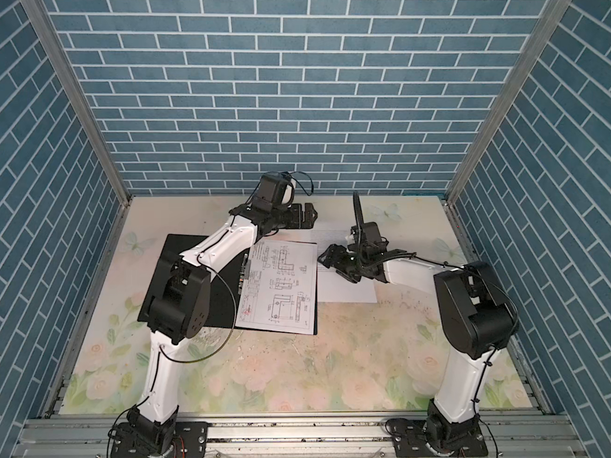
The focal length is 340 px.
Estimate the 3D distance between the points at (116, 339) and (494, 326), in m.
0.86
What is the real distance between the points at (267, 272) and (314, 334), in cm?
23.1
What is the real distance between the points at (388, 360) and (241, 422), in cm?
39.2
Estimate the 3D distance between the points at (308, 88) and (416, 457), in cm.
93.7
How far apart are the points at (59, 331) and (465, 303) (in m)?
0.95
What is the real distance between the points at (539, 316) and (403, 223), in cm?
45.1
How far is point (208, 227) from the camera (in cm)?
114.7
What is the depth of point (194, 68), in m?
0.92
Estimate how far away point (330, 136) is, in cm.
108.6
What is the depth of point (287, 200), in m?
1.24
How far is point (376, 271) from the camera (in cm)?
75.9
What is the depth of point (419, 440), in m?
0.75
